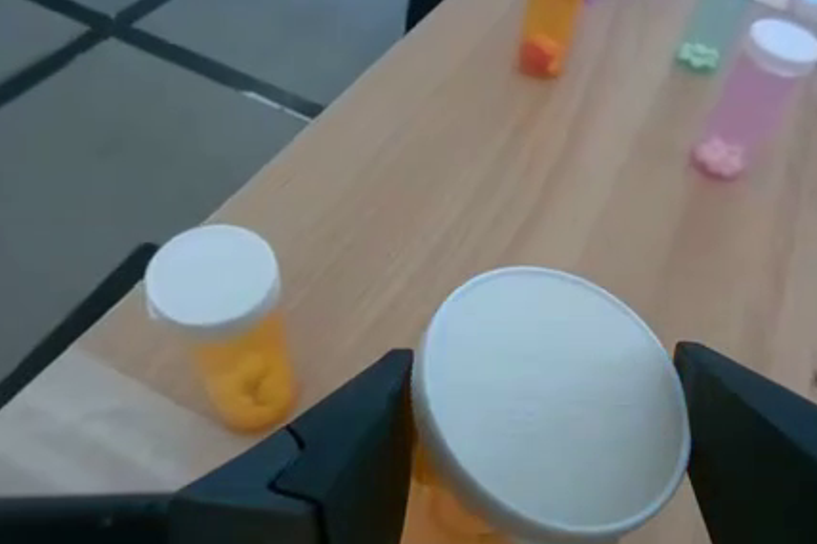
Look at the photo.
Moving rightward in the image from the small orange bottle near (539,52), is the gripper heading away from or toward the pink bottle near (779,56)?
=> toward
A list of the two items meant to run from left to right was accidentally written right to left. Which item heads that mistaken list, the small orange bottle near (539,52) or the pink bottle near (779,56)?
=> the pink bottle
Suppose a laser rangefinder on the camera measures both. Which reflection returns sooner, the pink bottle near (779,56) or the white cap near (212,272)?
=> the white cap
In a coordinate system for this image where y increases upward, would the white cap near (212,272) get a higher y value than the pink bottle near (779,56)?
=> no
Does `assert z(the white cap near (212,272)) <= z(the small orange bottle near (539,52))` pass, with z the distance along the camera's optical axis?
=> yes
